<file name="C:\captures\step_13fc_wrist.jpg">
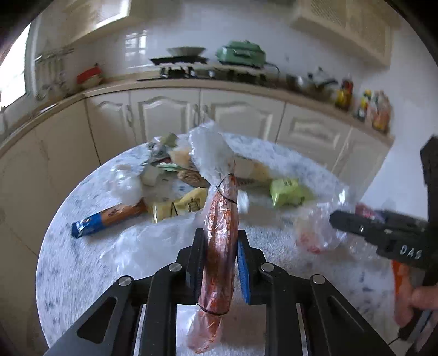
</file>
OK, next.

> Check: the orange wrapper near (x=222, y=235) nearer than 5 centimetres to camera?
no
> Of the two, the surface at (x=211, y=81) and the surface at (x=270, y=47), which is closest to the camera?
the surface at (x=211, y=81)
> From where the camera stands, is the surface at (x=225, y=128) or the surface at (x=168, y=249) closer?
the surface at (x=168, y=249)
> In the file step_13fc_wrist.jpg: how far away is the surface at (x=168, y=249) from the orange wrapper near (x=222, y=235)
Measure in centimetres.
roughly 10.8 centimetres
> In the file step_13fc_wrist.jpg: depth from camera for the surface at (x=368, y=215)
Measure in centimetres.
roughly 14.2 centimetres
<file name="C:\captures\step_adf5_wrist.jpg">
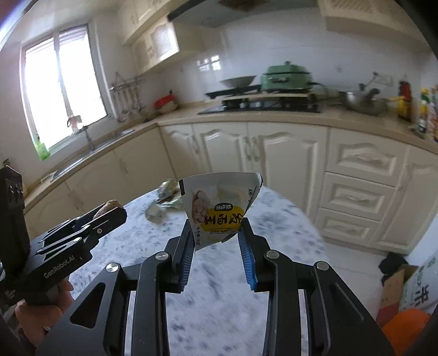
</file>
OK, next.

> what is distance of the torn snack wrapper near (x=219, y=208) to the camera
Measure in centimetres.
roughly 10.3 centimetres
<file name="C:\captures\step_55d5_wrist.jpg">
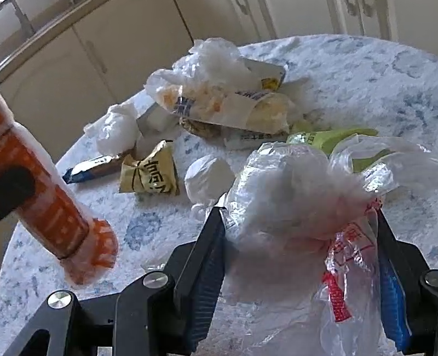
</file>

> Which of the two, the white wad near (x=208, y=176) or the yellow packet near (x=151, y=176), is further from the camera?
the yellow packet
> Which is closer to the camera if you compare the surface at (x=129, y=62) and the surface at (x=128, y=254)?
the surface at (x=128, y=254)
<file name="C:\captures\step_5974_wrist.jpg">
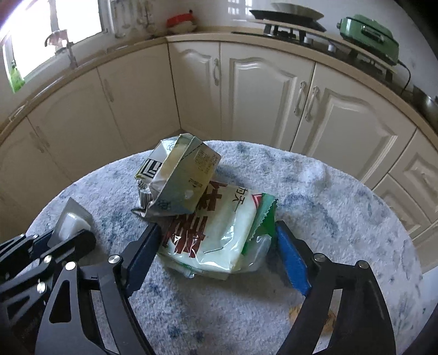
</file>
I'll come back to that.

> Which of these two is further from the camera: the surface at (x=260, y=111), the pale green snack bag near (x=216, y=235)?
the surface at (x=260, y=111)
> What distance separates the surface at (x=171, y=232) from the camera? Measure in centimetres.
roughly 10.6 centimetres
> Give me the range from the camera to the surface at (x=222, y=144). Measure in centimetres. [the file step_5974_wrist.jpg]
roughly 17.5 centimetres
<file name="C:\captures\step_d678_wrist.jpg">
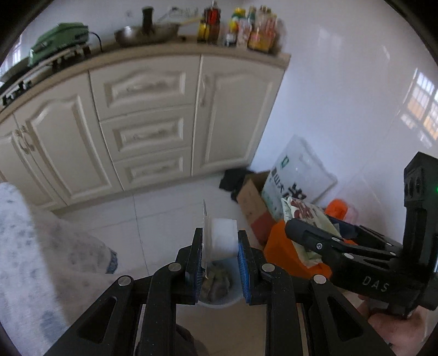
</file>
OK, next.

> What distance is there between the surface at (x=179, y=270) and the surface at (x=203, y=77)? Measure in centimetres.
roughly 57.5 centimetres
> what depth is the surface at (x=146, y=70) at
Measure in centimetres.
roughly 38.9 centimetres
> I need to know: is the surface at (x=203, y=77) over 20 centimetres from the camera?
yes
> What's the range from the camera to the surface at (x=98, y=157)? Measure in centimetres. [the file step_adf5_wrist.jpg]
roughly 95.4 centimetres
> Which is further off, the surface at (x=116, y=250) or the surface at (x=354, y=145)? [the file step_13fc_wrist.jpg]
the surface at (x=354, y=145)
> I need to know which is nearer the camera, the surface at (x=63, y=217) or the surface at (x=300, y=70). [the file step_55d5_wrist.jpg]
the surface at (x=63, y=217)
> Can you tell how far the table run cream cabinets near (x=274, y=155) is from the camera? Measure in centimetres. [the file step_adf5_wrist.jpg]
roughly 81.4 centimetres
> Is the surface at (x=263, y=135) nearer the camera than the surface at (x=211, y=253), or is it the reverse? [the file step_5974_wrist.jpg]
the surface at (x=211, y=253)
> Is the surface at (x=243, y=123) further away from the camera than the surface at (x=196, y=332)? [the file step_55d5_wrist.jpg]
yes
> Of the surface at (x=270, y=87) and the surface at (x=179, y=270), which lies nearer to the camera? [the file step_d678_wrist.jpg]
the surface at (x=179, y=270)
